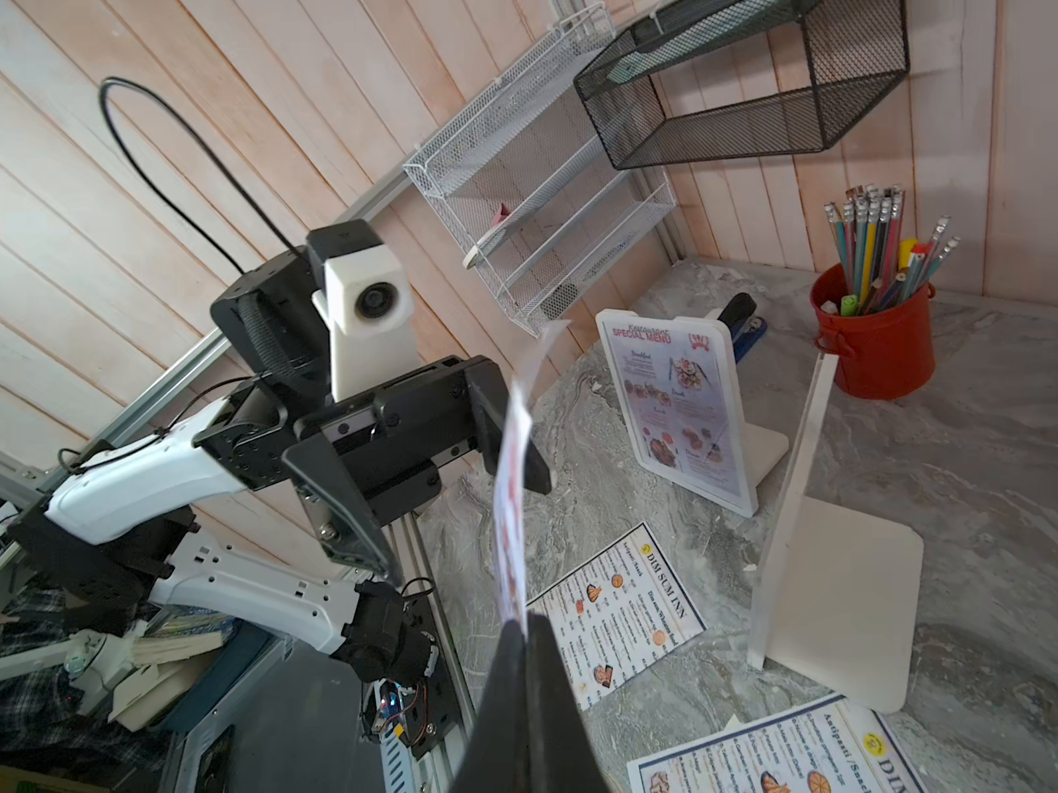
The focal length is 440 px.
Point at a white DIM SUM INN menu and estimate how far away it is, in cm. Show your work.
Pixel: (618, 609)
Edge pixels: (580, 567), (647, 666)
Span in pixels = √((647 − 580)² + (666 − 567)²) = 120 px
Physical span ≈ 13.2 cm
Distance = focal length × physical span ÷ span in pixels = 440 × 13.2 ÷ 120 = 48.4 cm
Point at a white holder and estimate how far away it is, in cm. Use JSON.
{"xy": [839, 568], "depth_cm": 40.9}
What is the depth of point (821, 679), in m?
0.368
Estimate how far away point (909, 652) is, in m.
0.346
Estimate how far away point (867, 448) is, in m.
0.462
